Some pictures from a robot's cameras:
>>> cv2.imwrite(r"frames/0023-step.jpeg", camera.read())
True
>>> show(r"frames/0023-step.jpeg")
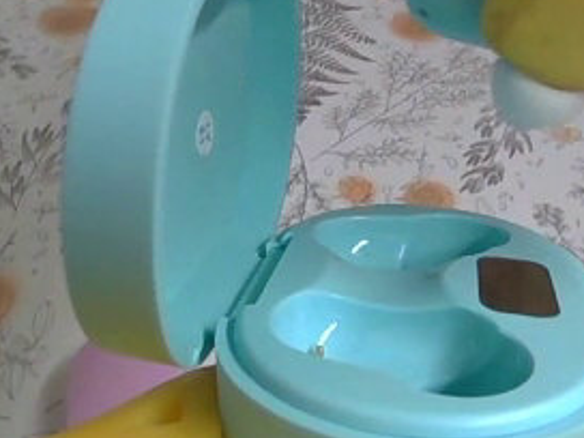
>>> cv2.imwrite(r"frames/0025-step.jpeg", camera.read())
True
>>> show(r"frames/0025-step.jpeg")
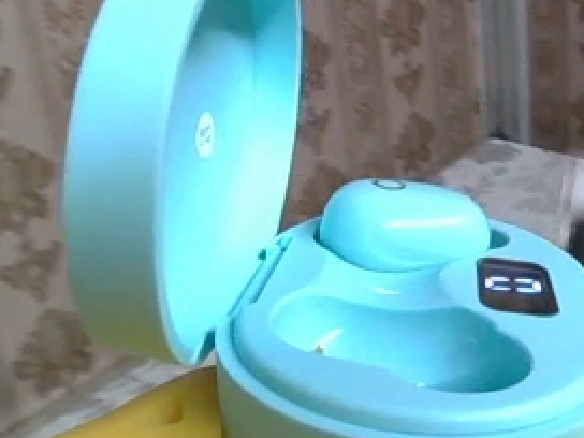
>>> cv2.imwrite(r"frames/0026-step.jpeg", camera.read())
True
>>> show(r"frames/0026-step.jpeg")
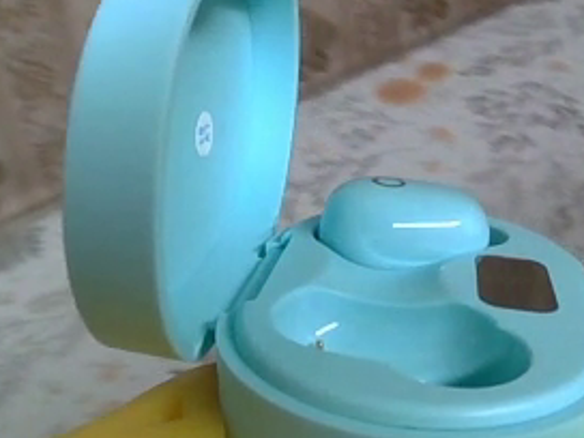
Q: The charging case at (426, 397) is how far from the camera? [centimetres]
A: 6.8 cm, roughly.
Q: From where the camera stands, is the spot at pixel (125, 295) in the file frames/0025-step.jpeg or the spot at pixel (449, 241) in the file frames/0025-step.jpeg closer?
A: That would be the spot at pixel (125, 295) in the file frames/0025-step.jpeg.
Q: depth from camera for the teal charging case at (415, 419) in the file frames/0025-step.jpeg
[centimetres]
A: The camera is 6.7 cm from the teal charging case at (415, 419) in the file frames/0025-step.jpeg.
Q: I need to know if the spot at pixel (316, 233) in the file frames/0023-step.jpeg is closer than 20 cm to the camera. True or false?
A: True
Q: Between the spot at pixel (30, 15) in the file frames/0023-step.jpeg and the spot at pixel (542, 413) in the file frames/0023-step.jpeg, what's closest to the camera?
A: It's the spot at pixel (542, 413) in the file frames/0023-step.jpeg.
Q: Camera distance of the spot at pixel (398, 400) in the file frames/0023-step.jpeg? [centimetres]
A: Its depth is about 6.9 cm.
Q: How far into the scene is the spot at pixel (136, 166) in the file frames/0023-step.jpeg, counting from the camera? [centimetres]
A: Looks like 6.4 cm.
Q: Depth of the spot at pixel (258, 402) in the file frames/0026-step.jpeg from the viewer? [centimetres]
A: 7.4 cm from the camera.
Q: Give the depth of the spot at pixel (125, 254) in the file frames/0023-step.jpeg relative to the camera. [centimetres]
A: Somewhere near 6.8 cm.
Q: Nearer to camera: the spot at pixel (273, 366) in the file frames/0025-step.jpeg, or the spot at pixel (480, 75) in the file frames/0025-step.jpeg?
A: Going with the spot at pixel (273, 366) in the file frames/0025-step.jpeg.
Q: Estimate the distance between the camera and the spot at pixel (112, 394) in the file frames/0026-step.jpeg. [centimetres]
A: About 46.9 cm.
